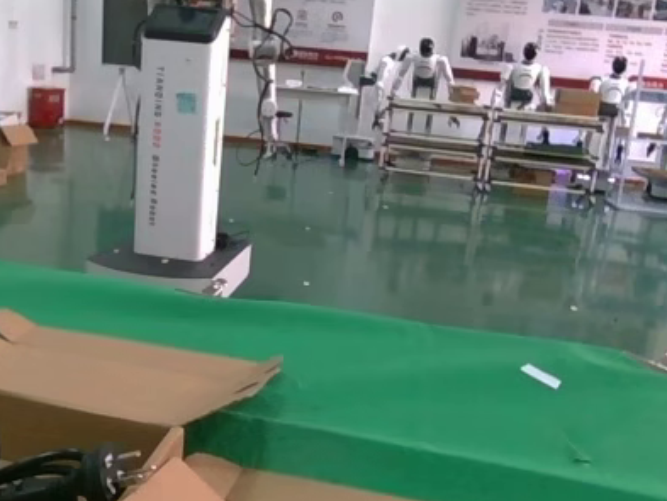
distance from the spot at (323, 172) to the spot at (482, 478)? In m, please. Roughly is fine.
5.55 meters.
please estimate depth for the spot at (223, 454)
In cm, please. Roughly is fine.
49 centimeters.
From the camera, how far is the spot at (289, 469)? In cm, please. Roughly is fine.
49 centimeters.
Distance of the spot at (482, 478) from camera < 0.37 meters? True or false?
False.
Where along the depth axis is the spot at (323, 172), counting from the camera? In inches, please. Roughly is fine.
235 inches.
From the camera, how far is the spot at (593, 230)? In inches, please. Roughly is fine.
194 inches.
